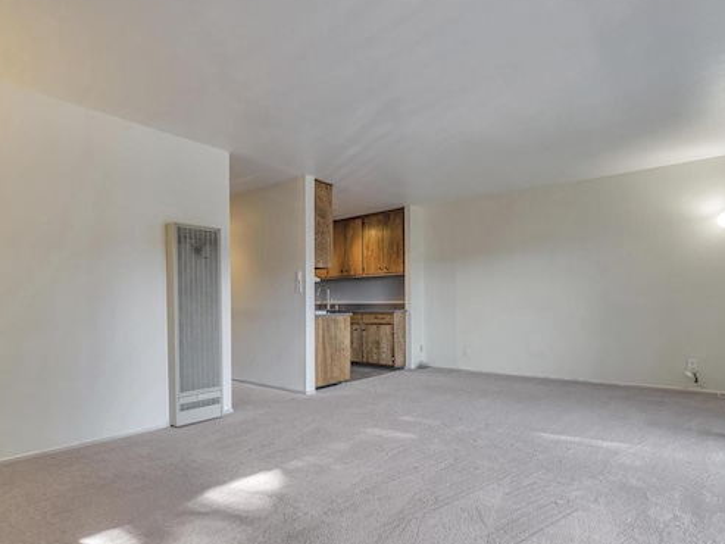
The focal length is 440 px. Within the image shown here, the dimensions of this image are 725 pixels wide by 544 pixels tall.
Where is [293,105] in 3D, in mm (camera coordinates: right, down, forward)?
(-487, -1200, 3237)

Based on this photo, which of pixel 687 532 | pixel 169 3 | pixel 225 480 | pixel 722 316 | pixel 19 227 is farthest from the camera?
pixel 722 316

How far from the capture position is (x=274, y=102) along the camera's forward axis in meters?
3.19

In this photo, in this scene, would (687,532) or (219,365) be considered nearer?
(687,532)

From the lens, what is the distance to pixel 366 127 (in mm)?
3650

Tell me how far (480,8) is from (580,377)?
4555 millimetres

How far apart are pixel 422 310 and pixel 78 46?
533 cm

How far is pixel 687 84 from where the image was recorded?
283 centimetres

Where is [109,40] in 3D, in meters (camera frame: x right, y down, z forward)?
(-1.34, -1.23, 2.46)

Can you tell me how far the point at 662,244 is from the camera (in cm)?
472

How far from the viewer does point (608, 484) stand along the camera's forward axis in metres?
2.33

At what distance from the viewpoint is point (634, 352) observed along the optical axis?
486 centimetres

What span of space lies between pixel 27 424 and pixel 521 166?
4815mm

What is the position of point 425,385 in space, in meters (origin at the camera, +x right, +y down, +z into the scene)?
(0.77, 1.37, 5.24)

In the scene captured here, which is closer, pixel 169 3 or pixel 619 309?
pixel 169 3

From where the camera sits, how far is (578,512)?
2028 millimetres

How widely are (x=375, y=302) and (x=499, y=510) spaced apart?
18.5 ft

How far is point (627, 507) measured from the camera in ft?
6.73

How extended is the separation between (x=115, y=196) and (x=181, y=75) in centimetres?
123

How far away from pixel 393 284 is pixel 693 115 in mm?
4808

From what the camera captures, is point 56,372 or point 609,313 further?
point 609,313

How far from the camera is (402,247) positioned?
6.89 m

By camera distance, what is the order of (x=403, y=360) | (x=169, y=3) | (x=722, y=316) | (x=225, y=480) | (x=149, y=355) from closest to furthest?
1. (x=169, y=3)
2. (x=225, y=480)
3. (x=149, y=355)
4. (x=722, y=316)
5. (x=403, y=360)
